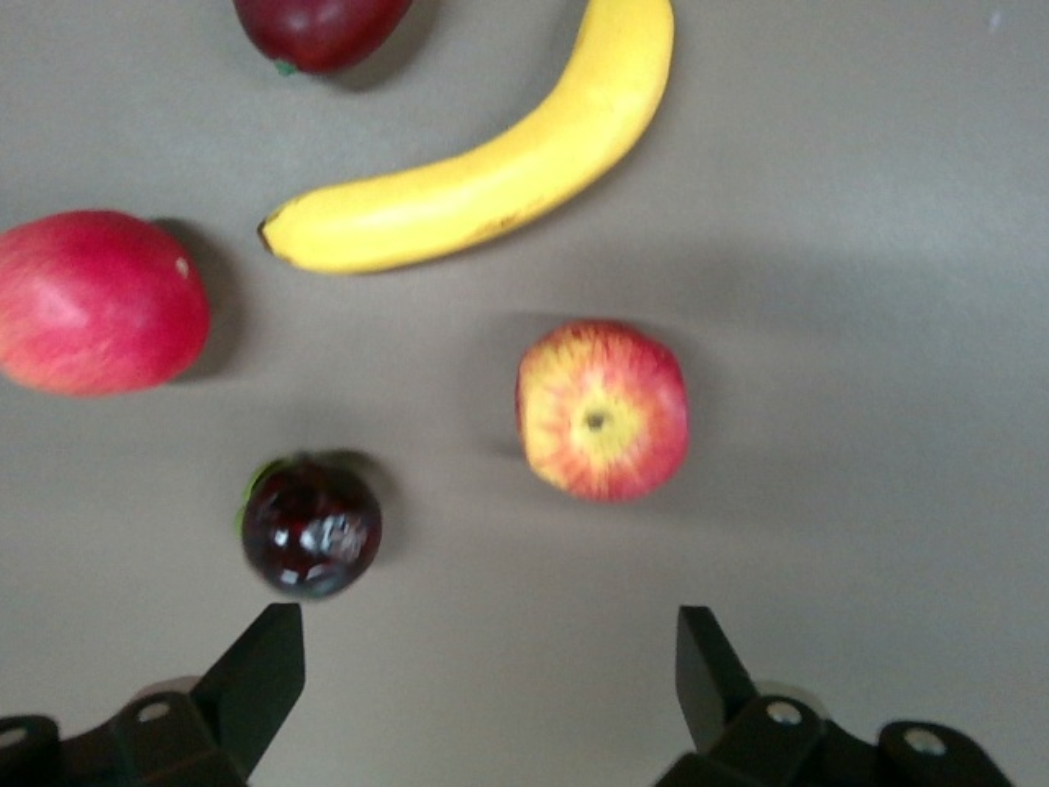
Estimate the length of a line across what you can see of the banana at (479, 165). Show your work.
True size: about 16.3 cm
Edge pixels: (322, 271), (672, 37)
Size in the image = sqrt((672 - 322)^2 + (271 - 37)^2) = 421 px
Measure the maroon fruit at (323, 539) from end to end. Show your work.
True size: about 6.2 cm
Edge pixels: (258, 474), (359, 575)
Size in the image = sqrt((359 - 258)^2 + (575 - 474)^2) = 143 px
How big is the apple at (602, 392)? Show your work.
True size: about 6.9 cm
Edge pixels: (602, 320), (602, 500)
Size in the image = 500 - 320 = 180 px
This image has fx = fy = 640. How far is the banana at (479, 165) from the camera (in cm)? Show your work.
Distance = focal length * true size / size in the image = 640 * 16.3 / 421 = 24.8 cm
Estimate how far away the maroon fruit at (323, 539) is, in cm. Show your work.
Distance = focal length * true size / size in the image = 640 * 6.2 / 143 = 27.7 cm
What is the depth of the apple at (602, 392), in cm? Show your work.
Distance = focal length * true size / size in the image = 640 * 6.9 / 180 = 24.5 cm
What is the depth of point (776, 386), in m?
0.291
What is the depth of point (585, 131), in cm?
23.5
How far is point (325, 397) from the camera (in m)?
0.301
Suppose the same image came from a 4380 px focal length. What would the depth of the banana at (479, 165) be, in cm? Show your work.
Distance = focal length * true size / size in the image = 4380 * 16.3 / 421 = 169.6 cm
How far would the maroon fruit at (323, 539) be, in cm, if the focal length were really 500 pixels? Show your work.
Distance = focal length * true size / size in the image = 500 * 6.2 / 143 = 21.7 cm
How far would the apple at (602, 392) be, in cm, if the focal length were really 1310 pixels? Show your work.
Distance = focal length * true size / size in the image = 1310 * 6.9 / 180 = 50.2 cm
